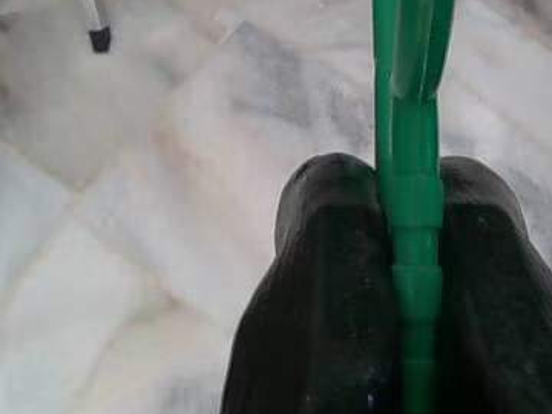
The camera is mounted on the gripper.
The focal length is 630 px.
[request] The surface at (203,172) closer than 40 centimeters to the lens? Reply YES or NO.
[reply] NO.
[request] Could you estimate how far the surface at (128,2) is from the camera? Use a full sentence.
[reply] Measured from the camera, the surface at (128,2) is 90.7 centimeters away.
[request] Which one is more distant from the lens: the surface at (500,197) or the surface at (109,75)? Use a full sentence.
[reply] Between the surface at (500,197) and the surface at (109,75), the object deeper in the scene is the surface at (109,75).
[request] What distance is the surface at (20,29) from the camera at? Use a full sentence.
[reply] In camera coordinates, the surface at (20,29) has a depth of 91.8 centimeters.
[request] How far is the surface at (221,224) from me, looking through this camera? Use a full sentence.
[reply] Looking through the camera, the surface at (221,224) is about 77.8 centimeters away.
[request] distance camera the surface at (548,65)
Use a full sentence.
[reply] The distance from the camera to the surface at (548,65) is 77.8 centimeters.
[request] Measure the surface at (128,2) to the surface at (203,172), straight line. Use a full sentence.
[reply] Between the surface at (128,2) and the surface at (203,172), the distance is 30.1 centimeters.
